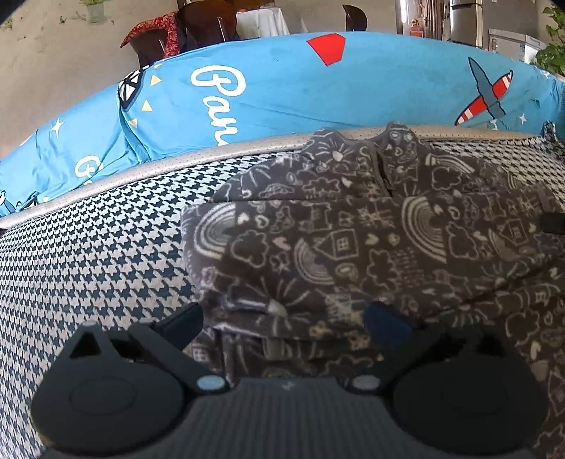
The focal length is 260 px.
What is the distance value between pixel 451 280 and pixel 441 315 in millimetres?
31

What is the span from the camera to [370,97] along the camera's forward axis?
0.340 meters

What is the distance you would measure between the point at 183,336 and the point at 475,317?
7.25 inches

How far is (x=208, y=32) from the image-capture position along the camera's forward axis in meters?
0.991

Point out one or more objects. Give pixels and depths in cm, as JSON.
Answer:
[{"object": "black-and-white houndstooth sofa seat", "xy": [99, 254], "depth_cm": 26.6}, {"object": "blue printed cover", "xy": [282, 95], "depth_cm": 34.1}, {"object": "grey fleece garment", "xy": [371, 240], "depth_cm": 20.5}]

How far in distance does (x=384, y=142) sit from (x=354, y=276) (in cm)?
20.3

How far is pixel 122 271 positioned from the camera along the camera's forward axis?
9.63 inches

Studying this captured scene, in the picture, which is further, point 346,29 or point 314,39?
point 346,29

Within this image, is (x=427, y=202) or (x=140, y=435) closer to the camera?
(x=140, y=435)

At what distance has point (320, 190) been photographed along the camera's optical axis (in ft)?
0.838

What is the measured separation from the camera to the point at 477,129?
0.343m

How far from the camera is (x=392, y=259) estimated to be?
0.195 m

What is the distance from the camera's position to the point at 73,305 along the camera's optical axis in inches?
8.68

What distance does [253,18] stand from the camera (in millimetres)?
1228

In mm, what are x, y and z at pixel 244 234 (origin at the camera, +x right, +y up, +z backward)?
(-35, 7, -210)

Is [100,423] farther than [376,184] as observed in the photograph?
No

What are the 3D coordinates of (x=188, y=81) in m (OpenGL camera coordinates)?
(-0.151, 0.244, -0.322)

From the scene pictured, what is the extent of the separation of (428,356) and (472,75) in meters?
0.488
